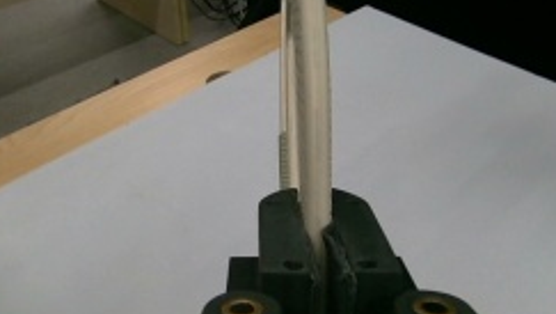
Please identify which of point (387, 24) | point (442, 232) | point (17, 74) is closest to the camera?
point (442, 232)

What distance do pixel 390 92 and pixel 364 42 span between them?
4.41 inches

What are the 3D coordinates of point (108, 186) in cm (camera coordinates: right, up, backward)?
(-15.0, -2.7, -43.3)

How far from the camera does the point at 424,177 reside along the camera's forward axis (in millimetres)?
455

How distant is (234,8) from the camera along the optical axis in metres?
1.986

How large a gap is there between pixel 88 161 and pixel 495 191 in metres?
0.371

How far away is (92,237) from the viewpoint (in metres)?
0.389

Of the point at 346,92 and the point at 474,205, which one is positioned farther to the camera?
the point at 346,92

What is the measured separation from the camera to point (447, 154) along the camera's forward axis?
48.2 centimetres

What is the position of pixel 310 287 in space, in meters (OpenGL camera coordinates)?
(0.005, -0.021, -0.078)

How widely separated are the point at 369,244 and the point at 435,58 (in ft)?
1.883

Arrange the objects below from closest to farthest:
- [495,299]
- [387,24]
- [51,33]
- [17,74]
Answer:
[495,299]
[387,24]
[17,74]
[51,33]

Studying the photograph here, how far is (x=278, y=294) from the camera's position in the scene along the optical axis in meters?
0.077

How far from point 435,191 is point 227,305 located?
15.75 inches

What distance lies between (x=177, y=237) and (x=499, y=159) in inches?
12.16

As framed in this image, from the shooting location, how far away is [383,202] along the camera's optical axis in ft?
1.412

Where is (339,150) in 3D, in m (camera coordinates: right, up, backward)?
(0.059, 0.006, -0.483)

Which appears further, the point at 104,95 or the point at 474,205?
the point at 104,95

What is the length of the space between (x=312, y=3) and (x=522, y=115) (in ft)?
1.656

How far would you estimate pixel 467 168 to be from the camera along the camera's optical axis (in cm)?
46.8

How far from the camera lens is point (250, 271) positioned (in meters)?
0.088

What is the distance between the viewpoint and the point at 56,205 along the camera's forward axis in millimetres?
415

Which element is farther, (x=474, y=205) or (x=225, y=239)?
(x=474, y=205)
